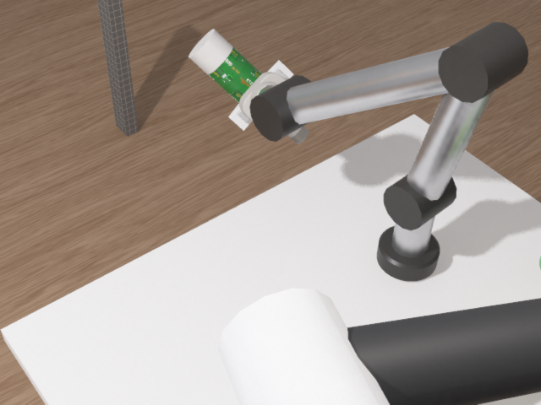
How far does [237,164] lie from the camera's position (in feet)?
7.37

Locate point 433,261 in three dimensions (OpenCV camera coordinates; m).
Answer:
(0.234, 0.086, 1.153)

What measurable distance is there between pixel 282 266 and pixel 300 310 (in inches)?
23.98

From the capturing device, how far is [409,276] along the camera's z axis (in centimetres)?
115.5

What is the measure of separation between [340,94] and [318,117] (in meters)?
0.06

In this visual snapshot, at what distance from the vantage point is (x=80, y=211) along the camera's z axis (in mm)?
2104

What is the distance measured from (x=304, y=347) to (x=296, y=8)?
95.55 inches

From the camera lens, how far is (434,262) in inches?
45.57

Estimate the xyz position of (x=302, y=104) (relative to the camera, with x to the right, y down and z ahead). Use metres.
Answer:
(0.042, -0.130, 1.054)

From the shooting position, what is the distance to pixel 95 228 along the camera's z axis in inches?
81.18

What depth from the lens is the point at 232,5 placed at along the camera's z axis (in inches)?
112.20

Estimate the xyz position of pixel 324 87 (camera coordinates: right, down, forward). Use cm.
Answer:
(6.9, -14.9, 103.2)

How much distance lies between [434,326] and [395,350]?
0.148 ft

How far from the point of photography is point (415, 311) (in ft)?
3.71

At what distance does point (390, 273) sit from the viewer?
3.829 feet

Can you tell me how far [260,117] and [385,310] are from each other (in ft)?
1.06

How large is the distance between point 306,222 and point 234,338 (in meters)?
0.68

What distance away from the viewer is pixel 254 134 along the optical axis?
234.2cm
